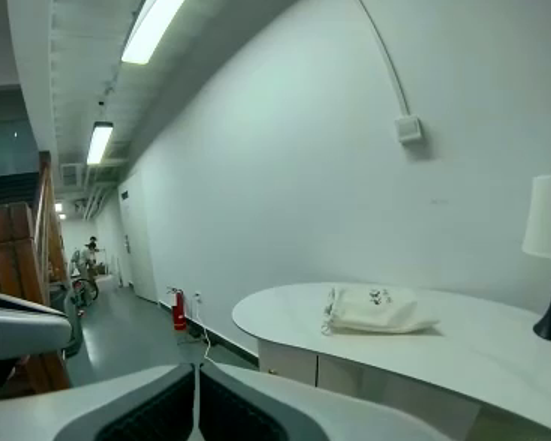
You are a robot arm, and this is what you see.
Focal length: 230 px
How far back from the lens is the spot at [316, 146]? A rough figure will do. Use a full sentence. Relative to the camera, the spot at [316, 146] sits at a depth of 1.1m.
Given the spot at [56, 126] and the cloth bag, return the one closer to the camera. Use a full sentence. Looking at the spot at [56, 126] and the cloth bag, what sits nearer the lens is the cloth bag.
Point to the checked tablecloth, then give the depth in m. I don't see any checked tablecloth in this image.
